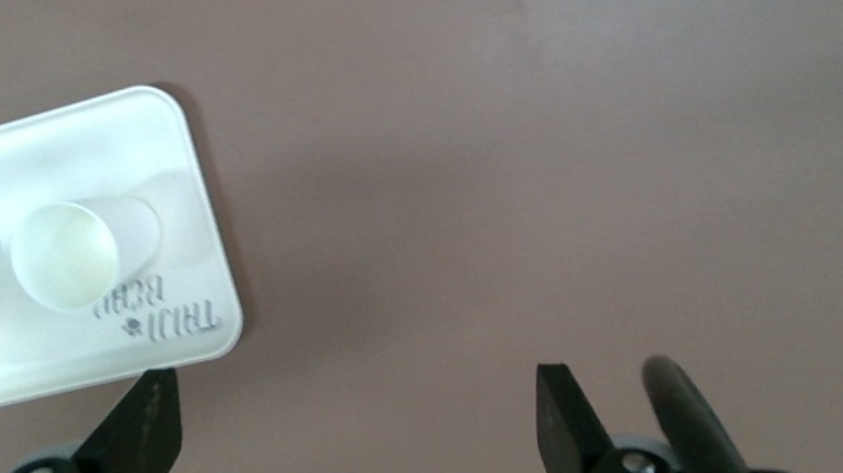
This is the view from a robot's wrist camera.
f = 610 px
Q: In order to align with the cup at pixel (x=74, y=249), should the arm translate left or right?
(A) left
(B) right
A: A
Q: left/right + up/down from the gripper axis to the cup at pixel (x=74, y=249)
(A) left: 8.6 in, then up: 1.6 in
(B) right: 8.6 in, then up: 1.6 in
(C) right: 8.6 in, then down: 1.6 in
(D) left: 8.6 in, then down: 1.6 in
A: D
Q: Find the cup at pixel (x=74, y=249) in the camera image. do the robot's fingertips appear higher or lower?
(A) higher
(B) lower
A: B
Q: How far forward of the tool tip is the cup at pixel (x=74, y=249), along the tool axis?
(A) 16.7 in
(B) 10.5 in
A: B
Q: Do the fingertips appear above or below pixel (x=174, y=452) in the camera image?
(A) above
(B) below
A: A
